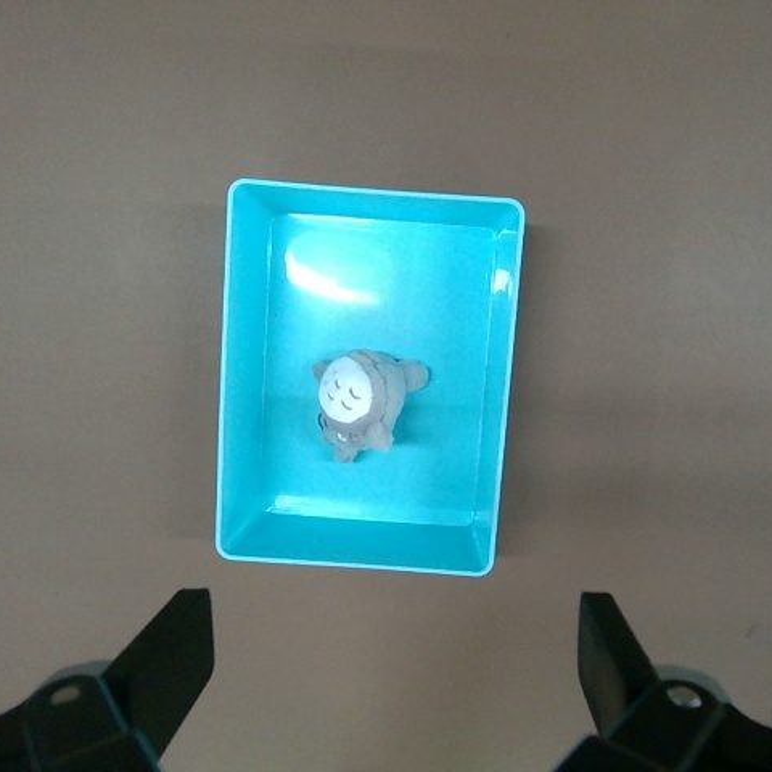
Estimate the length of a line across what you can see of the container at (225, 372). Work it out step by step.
Actual size ≈ 32.4 cm
Opposite edges: (349, 567), (378, 190)
Size in the image = sqrt((378 - 349)^2 + (567 - 190)^2) = 378 px
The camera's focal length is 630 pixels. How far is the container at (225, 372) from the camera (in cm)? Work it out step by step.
Depth = focal length * actual size / size in the image = 630 * 32.4 / 378 = 54.0 cm
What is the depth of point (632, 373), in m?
0.627
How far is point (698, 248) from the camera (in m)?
0.613
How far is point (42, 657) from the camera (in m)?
0.656
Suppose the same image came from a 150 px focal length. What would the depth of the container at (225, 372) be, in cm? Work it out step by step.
Depth = focal length * actual size / size in the image = 150 * 32.4 / 378 = 12.9 cm
